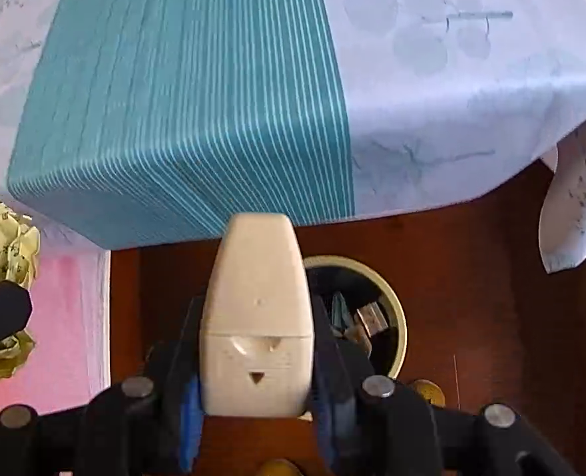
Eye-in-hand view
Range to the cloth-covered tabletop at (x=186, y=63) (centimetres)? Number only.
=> 22.2
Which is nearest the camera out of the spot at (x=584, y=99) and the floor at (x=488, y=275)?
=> spot at (x=584, y=99)
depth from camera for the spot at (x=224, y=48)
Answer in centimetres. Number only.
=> 21.9
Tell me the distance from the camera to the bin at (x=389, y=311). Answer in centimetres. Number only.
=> 58.4
